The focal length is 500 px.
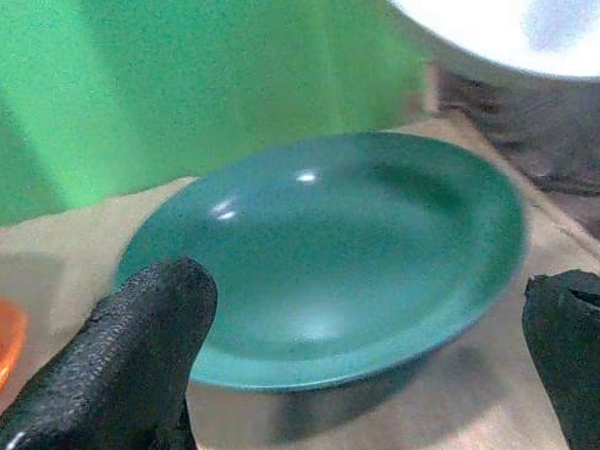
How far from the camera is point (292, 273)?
273 millimetres

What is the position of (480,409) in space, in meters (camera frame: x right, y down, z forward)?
(0.071, 0.073, 0.190)

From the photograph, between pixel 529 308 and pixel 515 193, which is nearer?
pixel 529 308

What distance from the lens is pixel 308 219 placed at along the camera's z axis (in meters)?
0.31

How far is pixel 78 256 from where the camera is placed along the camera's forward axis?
0.37m

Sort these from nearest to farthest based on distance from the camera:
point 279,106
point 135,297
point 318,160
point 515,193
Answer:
point 135,297, point 515,193, point 318,160, point 279,106

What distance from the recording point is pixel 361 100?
41.3 centimetres

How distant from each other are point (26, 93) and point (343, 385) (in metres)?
0.32

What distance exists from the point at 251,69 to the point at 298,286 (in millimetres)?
199

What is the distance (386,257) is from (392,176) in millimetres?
71

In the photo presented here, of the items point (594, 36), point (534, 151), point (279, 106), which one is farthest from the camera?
point (534, 151)

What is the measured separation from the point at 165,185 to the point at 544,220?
29.6 cm

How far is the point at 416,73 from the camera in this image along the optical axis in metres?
0.41

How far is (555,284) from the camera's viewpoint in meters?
0.09

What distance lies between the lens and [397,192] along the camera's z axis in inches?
12.15

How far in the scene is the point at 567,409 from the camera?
0.08 m

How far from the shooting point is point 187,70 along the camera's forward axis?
1.260 feet

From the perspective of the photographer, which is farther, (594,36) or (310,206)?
(310,206)

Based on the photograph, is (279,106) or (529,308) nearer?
(529,308)

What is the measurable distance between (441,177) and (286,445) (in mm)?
174

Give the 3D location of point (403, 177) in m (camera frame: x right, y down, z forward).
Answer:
(0.065, -0.029, 0.313)

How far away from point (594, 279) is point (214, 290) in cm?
7.1

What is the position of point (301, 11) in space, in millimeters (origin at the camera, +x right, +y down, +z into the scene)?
(1, -157, 374)
